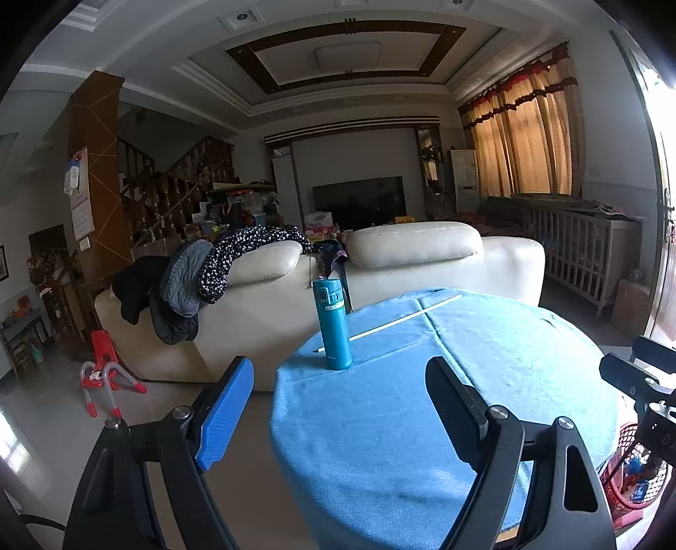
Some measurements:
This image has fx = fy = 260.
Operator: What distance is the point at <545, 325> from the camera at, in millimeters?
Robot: 595
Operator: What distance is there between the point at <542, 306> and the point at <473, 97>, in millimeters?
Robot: 3857
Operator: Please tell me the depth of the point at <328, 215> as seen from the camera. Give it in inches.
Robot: 122.4
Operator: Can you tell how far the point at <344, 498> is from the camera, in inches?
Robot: 11.5
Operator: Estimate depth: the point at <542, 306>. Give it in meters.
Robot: 1.715
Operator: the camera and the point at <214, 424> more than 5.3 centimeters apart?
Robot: yes
